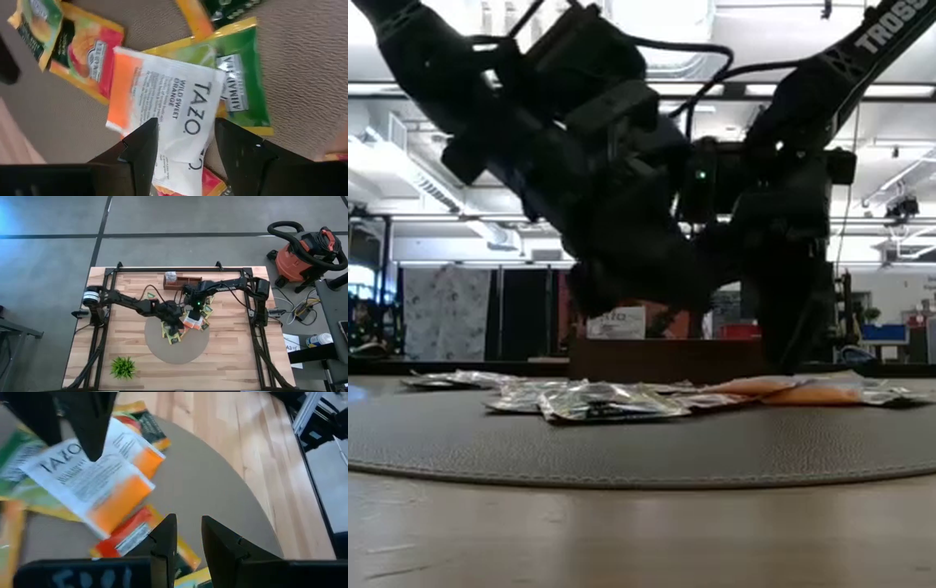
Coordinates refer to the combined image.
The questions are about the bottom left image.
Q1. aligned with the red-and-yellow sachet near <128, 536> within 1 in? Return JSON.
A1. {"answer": false}

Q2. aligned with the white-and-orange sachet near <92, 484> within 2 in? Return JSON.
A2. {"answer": false}

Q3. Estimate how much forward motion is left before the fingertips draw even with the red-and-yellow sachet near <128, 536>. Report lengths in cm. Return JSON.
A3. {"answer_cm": 2.7}

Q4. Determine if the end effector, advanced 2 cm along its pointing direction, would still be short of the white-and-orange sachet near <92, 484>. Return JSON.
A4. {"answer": true}

